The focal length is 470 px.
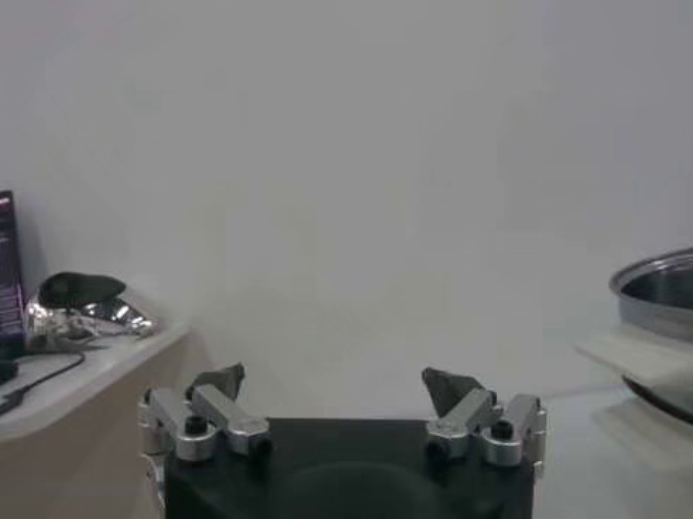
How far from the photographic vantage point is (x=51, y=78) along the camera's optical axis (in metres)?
0.699

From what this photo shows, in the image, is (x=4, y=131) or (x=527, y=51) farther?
(x=4, y=131)

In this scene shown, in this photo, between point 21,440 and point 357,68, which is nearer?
point 357,68

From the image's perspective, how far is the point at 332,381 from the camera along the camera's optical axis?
712 millimetres

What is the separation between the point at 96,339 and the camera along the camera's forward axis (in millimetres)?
644

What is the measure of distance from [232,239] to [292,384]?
0.243 meters

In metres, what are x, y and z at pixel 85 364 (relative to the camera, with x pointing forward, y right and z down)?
(0.532, -0.312, 0.125)

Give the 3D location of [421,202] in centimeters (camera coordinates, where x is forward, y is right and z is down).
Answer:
(67.8, 10.7, -8.2)

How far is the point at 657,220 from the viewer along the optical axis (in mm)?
655

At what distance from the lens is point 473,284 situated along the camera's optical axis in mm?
683

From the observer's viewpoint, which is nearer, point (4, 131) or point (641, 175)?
point (641, 175)

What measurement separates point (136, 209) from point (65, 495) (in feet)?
1.679

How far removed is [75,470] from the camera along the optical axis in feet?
2.480

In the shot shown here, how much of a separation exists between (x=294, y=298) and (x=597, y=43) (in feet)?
1.795

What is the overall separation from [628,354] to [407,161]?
16.81 inches

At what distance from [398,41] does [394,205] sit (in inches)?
9.02

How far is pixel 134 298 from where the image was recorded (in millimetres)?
688

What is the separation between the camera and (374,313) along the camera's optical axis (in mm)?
697

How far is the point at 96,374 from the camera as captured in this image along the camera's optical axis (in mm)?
482

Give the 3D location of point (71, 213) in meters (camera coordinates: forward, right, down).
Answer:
(0.717, -0.443, -0.074)

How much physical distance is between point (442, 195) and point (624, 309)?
1.163 feet
